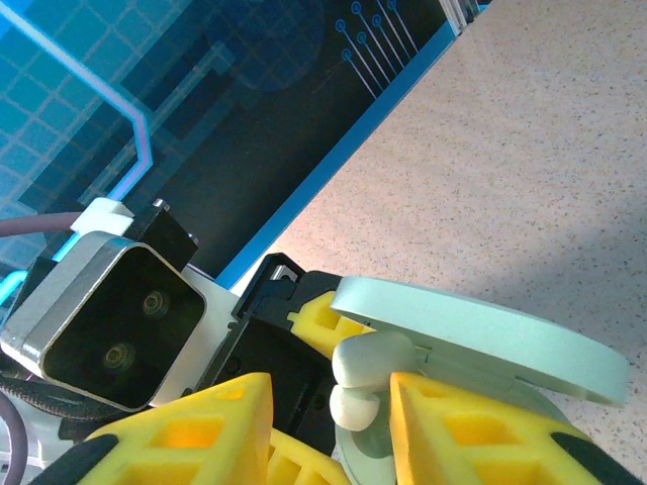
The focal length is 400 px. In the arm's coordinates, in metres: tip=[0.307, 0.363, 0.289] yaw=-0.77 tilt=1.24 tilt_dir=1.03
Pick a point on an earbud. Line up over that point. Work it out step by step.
Earbud: pixel (370, 369)
Spot straight below the gripper: (355, 406)
Error right in the picture ~ 0.008 m
Error up in the picture ~ 0.006 m
Picture right, in the arm's axes = (cos(yaw), sin(yaw)) = (cos(-0.77), sin(-0.77)) = (0.718, -0.696)
Picture up, in the arm's axes = (-sin(yaw), cos(yaw)) = (0.696, 0.718)
Move = error right * picture right + error up * picture up = 0.008 * (0.718, -0.696) + 0.006 * (0.696, 0.718) = (0.010, -0.001) m
New position = tip + move = (0.307, 0.363) + (0.010, -0.001) = (0.317, 0.362) m
Distance to move = sqrt(0.010**2 + (-0.001)**2) = 0.010 m
Lined up before the move (within 0.02 m)? 0.010 < 0.02, so yes
